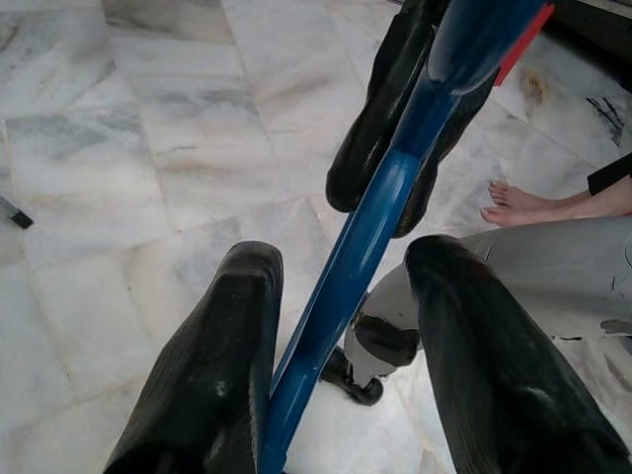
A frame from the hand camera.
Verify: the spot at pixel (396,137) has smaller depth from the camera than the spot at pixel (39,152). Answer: Yes
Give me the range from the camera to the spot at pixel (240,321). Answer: 6.5 centimeters
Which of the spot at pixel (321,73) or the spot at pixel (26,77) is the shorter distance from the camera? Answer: The spot at pixel (26,77)
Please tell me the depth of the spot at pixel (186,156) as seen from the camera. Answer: 91.1 centimeters
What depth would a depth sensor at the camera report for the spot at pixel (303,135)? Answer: 100.4 centimeters
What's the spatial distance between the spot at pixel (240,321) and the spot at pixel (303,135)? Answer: 97.7 centimeters
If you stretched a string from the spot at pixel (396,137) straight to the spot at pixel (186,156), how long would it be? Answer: 88.8 centimeters
